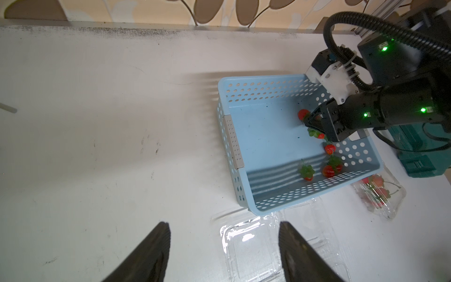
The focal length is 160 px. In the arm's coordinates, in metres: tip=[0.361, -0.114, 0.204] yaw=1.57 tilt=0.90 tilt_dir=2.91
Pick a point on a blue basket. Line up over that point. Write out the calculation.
Blue basket: pixel (260, 103)
Going straight down, the gripper lands at: (193, 218)
Gap right in the image: about 0.140 m
Gap up in the image: about 0.230 m
Image right, in the arm's axes = (cos(yaw), sin(yaw)) = (cos(1.57), sin(1.57)) = (0.001, 1.000)
Image up, in the arm's axes = (-sin(yaw), cos(yaw)) = (-1.000, 0.001)
Move = gap right * image right + gap up * image up = 0.140 * (0.001, 1.000) + 0.230 * (-1.000, 0.001) = (-0.230, 0.140) m
New position = tip + move = (0.361, -0.114) + (-0.230, 0.140) = (0.131, 0.026) m
Distance to move = sqrt((-0.230)^2 + 0.140^2) = 0.269 m
Lined up before the move (within 0.02 m)? 0.269 >= 0.02, so no
